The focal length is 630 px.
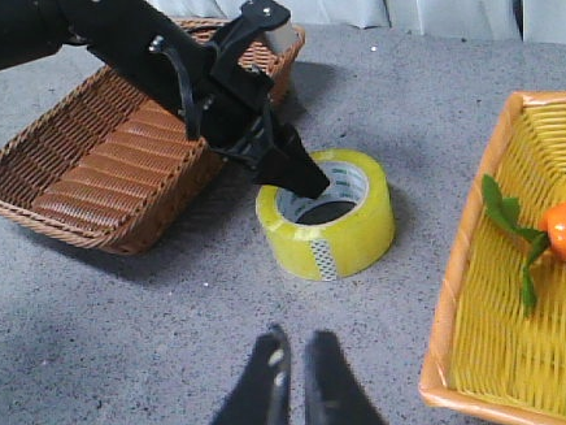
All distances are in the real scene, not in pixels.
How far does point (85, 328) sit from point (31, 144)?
0.793 feet

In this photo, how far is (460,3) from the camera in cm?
67.0

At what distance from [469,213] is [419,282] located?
0.079 metres

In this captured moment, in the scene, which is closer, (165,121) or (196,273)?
(196,273)

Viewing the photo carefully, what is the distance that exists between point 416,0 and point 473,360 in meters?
0.470

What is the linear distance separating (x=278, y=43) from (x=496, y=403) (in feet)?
0.963

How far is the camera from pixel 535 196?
0.487m

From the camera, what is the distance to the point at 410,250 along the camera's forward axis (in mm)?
512

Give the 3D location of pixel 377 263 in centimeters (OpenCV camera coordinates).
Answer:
(7.6, 4.1, 51.2)

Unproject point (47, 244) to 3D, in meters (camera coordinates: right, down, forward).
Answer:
(-0.237, 0.032, 0.644)

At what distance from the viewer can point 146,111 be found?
75.5 cm

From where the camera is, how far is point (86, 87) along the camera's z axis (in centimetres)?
72.6

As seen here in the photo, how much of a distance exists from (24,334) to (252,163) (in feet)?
0.871

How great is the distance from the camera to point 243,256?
559 millimetres

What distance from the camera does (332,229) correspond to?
48.2 cm

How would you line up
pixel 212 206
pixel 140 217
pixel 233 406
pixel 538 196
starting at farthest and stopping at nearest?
pixel 212 206
pixel 140 217
pixel 538 196
pixel 233 406

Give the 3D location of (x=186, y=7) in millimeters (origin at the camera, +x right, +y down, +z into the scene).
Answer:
(-140, -297, 922)

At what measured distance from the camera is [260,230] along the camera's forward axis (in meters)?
0.575

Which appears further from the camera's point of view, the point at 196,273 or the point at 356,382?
the point at 196,273

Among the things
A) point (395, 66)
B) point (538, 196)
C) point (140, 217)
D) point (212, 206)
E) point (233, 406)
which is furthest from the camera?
point (395, 66)

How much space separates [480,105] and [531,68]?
0.237 ft

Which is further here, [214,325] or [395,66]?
[395,66]

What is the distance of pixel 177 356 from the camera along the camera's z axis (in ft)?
1.641
